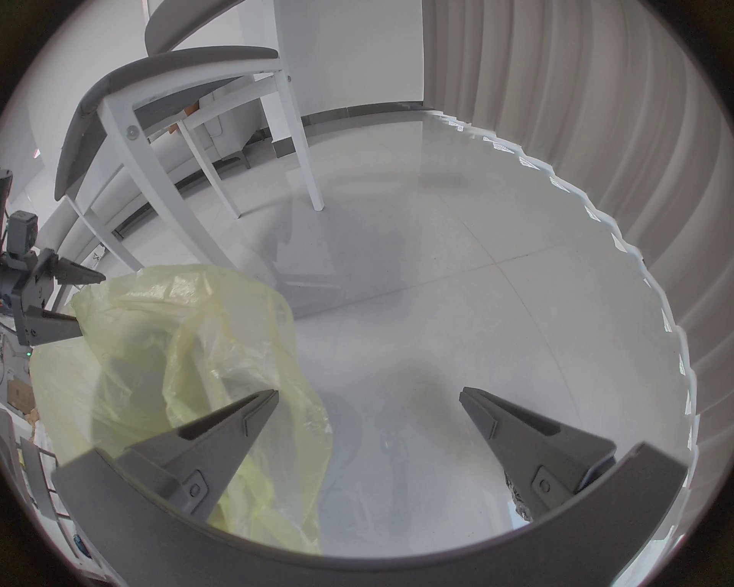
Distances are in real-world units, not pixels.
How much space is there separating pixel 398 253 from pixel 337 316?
0.198 metres

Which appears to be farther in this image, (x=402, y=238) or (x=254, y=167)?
(x=254, y=167)

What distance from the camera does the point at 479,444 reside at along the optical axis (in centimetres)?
23.3

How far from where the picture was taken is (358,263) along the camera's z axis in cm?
44.2

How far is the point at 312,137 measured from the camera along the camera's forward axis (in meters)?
1.103

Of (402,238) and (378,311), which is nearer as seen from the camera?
(378,311)

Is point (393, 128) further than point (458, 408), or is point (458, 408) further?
point (393, 128)

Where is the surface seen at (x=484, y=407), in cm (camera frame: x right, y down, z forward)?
(5.1, 4.9, 7.1)

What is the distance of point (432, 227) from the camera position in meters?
0.487

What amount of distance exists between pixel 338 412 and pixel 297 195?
68.6 cm

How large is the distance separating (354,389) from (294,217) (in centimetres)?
51.7

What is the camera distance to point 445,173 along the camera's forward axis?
65.4cm

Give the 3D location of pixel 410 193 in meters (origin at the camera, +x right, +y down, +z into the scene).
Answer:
(0.137, -0.317, 0.582)

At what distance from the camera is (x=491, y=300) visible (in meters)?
0.361

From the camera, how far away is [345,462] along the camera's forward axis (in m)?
0.242

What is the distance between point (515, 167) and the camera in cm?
69.0

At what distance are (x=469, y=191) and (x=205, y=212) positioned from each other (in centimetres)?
110.1

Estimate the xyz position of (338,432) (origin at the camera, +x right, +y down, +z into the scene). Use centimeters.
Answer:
(-4.4, 21.5, 26.8)

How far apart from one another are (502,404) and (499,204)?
68.1 centimetres

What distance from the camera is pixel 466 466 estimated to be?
0.715 feet

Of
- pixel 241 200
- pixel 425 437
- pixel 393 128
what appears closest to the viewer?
pixel 425 437

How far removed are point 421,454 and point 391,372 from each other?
5.45 inches

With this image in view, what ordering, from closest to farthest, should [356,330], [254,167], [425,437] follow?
[425,437] < [356,330] < [254,167]
